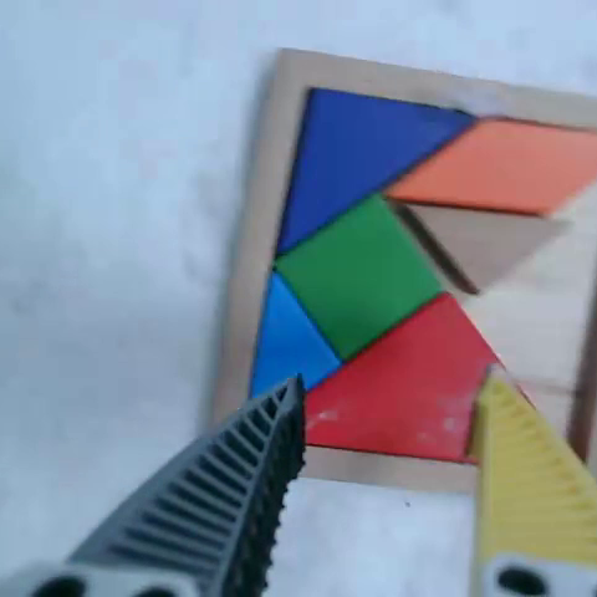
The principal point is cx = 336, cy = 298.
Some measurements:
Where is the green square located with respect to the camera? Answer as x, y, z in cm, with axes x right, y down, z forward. (0.7, -0.7, 16.1)
